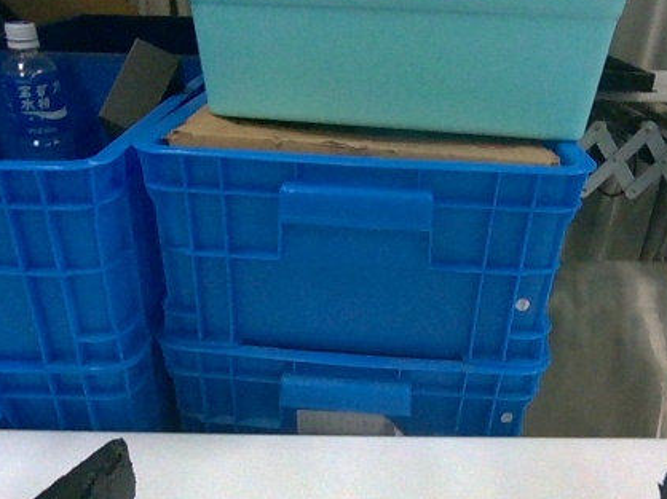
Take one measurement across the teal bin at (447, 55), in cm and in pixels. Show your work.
Physical span ≈ 30.3 cm
Opposite edges: (198, 41), (604, 64)
Apparent span = √((604 − 198)² + (64 − 41)²) = 407 px
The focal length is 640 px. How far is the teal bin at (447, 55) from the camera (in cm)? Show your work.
Depth = focal length × physical span ÷ apparent span = 640 × 30.3 ÷ 407 = 47.6 cm
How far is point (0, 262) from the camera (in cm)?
43.6
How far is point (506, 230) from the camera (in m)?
0.451
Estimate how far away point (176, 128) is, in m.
0.482
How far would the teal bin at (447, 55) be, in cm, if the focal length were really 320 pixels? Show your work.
Depth = focal length × physical span ÷ apparent span = 320 × 30.3 ÷ 407 = 23.8 cm
